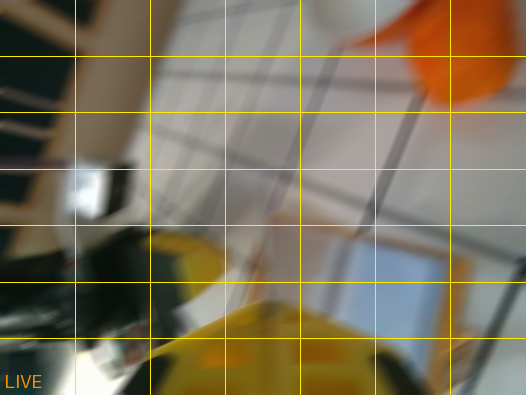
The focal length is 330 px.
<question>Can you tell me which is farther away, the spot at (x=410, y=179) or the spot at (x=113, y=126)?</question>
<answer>The spot at (x=113, y=126), by depth.</answer>
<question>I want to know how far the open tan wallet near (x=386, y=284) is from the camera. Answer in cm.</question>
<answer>I'd estimate 22.6 centimeters.</answer>
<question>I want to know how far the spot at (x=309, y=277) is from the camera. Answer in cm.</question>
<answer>It's 28.0 centimeters away.</answer>
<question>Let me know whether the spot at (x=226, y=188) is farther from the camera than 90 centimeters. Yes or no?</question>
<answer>no</answer>
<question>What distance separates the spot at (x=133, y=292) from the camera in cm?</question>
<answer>Depth: 24.0 centimeters.</answer>
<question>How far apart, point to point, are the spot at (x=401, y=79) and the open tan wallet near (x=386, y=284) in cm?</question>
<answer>Roughly 16.2 centimeters.</answer>
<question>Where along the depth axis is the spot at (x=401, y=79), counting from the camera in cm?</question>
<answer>The camera is 26.2 centimeters from the spot at (x=401, y=79).</answer>
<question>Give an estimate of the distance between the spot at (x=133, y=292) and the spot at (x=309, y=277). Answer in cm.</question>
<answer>Roughly 14.2 centimeters.</answer>
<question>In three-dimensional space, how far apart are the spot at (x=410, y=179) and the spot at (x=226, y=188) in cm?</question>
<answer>Best guess: 21.3 centimeters.</answer>
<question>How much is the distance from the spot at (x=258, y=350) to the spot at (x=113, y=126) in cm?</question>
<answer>Roughly 68.6 centimeters.</answer>
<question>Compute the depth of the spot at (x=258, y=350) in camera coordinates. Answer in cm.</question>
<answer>Looks like 6.6 centimeters.</answer>
